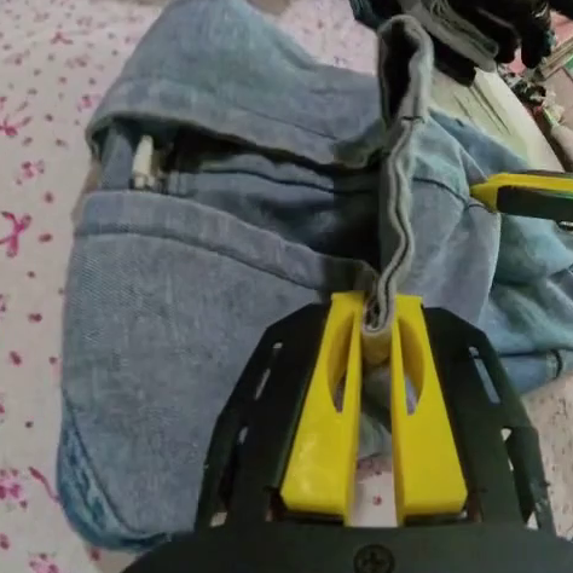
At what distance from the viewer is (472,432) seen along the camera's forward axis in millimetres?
64

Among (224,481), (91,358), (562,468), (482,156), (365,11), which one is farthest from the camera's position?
(365,11)

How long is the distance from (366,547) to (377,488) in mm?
155

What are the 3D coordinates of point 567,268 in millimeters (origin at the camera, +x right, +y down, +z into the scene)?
(348, -26, 329)

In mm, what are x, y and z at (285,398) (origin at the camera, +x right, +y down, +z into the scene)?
(-1, 27, 82)

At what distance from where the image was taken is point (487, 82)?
0.655 meters

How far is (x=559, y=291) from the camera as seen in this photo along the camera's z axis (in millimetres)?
299

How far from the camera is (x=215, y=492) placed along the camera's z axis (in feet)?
0.216

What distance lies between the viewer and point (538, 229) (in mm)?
302

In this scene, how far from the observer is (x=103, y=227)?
0.135 meters

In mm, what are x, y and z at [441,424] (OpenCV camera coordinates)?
(34, 32, 68)

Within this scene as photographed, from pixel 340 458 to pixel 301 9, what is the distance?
0.543 metres

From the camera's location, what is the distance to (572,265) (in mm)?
336

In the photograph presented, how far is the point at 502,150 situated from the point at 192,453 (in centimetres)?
44.6

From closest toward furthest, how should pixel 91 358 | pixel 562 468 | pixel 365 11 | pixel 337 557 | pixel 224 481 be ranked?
1. pixel 337 557
2. pixel 224 481
3. pixel 91 358
4. pixel 562 468
5. pixel 365 11

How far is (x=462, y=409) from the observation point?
70 millimetres

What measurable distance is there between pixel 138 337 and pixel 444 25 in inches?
25.34

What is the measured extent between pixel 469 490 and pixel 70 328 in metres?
0.137

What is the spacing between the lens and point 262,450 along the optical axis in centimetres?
7.1

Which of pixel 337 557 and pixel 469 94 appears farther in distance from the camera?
pixel 469 94

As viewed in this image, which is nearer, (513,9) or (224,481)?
(224,481)

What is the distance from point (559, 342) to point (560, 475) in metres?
0.147
